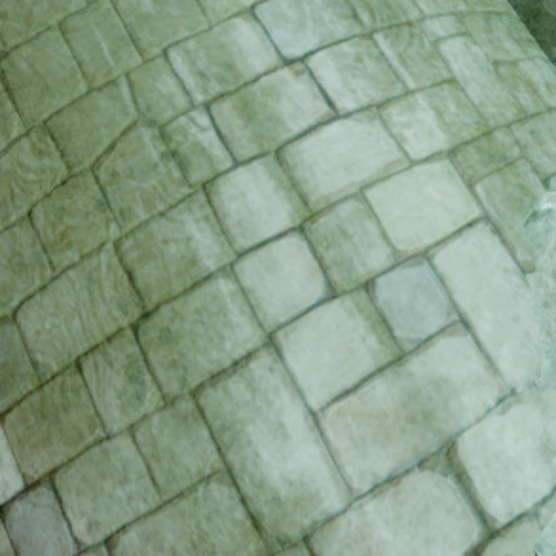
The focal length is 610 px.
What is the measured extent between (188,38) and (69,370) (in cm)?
168

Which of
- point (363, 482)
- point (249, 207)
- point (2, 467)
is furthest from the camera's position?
point (2, 467)

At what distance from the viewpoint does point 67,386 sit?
123 inches

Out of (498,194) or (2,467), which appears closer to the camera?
(498,194)

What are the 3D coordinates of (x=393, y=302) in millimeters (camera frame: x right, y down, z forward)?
(533, 100, 2755)

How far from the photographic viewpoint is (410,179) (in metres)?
2.88

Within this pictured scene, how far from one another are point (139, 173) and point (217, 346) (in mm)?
894

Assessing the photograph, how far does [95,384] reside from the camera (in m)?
3.04

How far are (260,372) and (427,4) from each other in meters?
2.25

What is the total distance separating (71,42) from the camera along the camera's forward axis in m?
3.09

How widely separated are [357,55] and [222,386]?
1.74m

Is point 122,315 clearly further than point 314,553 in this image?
Yes

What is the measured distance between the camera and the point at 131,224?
2973 millimetres

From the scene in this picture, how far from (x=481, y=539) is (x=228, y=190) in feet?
6.00

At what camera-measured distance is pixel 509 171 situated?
3.01 metres

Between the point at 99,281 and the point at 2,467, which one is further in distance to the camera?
the point at 2,467

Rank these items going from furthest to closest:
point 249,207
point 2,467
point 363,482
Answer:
point 2,467 → point 249,207 → point 363,482

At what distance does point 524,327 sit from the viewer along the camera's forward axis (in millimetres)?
2783

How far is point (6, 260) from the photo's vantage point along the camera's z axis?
3.24 metres

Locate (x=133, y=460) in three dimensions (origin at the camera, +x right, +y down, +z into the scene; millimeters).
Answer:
(-597, 759, 2977)

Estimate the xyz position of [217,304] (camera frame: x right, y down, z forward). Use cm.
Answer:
(-25, 10, 285)

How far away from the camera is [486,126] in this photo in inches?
121

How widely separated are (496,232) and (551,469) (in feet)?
3.49
